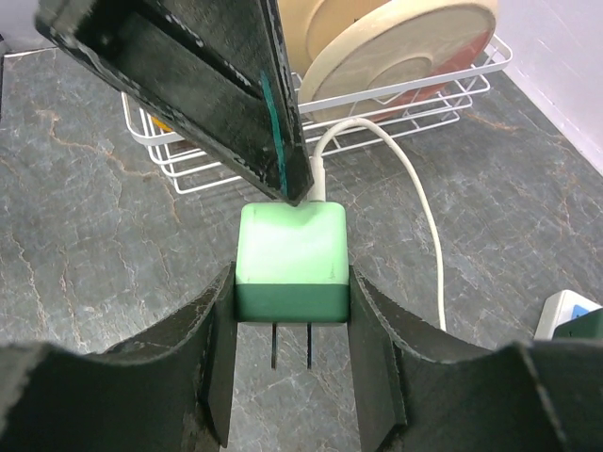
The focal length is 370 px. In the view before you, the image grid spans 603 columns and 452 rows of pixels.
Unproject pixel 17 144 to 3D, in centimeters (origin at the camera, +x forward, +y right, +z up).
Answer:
(43.8, -34.0, 9.9)

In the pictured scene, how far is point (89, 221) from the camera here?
0.390 meters

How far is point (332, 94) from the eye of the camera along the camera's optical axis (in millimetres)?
353

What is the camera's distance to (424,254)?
15.51 inches

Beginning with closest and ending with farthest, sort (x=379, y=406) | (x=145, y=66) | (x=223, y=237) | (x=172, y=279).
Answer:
(x=379, y=406) → (x=145, y=66) → (x=172, y=279) → (x=223, y=237)

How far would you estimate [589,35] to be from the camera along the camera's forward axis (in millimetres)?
464

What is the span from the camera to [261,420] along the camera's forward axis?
0.305m

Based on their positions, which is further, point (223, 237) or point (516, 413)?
point (223, 237)

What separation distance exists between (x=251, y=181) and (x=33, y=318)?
32.5 cm

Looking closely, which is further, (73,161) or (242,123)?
(73,161)

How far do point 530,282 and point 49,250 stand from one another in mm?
500

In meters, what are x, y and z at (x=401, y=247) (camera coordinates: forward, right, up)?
(0.397, 0.110, -0.022)

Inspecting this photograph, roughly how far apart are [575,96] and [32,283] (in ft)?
2.273

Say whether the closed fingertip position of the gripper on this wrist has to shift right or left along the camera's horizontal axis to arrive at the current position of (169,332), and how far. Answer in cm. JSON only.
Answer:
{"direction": "left", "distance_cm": 2.9}

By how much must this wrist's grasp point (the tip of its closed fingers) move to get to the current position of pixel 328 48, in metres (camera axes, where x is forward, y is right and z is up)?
(0.156, 0.026, 0.169)

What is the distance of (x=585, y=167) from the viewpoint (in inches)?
18.66

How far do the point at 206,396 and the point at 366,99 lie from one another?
0.339m

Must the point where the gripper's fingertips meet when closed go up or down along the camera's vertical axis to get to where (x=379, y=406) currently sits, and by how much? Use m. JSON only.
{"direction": "down", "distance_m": 0.022}

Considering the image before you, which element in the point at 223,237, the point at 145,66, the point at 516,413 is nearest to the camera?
the point at 516,413

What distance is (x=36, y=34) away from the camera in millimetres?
560

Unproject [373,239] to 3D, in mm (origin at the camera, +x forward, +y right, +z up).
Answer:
(400, 80, -14)

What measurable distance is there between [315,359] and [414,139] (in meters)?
0.307

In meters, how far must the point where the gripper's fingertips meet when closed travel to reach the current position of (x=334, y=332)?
0.215

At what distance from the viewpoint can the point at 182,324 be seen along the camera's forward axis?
0.298 ft

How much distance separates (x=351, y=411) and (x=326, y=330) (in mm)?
72

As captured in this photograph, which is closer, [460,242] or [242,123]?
[242,123]

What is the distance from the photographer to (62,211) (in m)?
0.395
